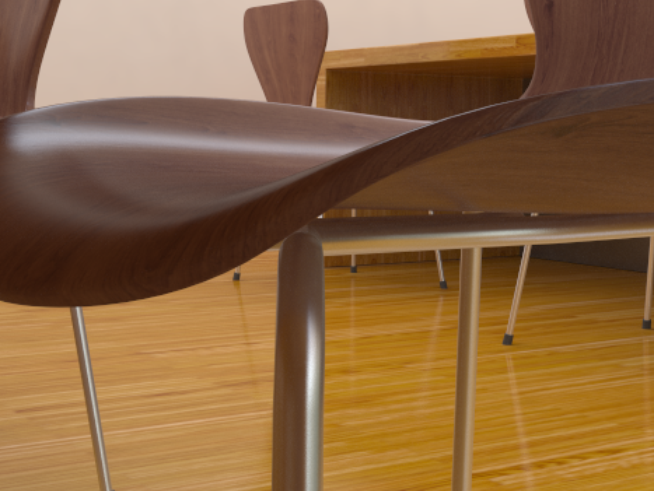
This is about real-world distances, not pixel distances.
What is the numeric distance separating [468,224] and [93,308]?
227cm

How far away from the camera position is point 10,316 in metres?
2.56

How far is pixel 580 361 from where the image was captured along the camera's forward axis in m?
2.08

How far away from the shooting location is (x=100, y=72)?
3725 millimetres

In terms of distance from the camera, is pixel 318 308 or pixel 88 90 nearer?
pixel 318 308

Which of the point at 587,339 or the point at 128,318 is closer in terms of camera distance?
the point at 587,339

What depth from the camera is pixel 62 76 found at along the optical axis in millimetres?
3664

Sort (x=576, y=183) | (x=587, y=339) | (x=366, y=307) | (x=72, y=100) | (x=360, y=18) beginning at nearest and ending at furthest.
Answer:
(x=576, y=183), (x=587, y=339), (x=366, y=307), (x=72, y=100), (x=360, y=18)

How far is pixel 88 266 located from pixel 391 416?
53.4 inches

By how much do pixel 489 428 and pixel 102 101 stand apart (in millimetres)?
1084

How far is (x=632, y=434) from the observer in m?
1.57

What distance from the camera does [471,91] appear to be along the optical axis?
12.3 feet

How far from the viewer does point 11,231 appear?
41 cm

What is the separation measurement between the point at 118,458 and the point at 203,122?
903 millimetres

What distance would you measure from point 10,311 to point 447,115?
156 cm

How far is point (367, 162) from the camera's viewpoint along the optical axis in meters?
0.29

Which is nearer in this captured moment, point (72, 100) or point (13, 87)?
point (13, 87)

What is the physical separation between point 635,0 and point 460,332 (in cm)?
23

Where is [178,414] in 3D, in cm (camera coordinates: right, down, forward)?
(-20, 23, 168)

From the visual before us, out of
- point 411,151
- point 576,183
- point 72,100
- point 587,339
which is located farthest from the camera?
point 72,100

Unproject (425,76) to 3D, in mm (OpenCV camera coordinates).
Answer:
(289, -500, 3641)

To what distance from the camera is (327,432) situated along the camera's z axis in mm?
1583

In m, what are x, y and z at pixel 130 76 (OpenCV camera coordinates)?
(-0.59, -0.51, 3.78)
